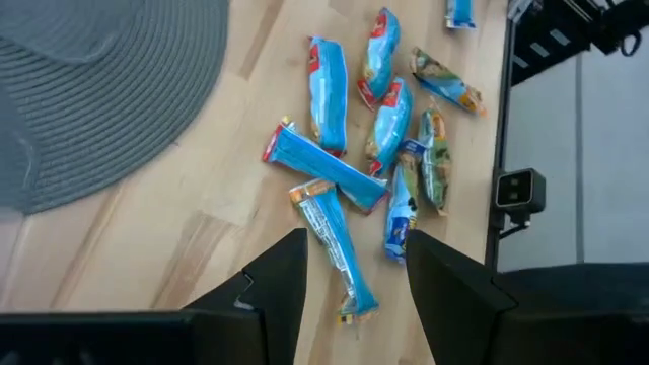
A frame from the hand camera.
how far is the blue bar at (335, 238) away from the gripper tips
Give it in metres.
0.171
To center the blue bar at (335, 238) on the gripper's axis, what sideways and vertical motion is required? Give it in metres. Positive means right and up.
[-0.004, -0.082]
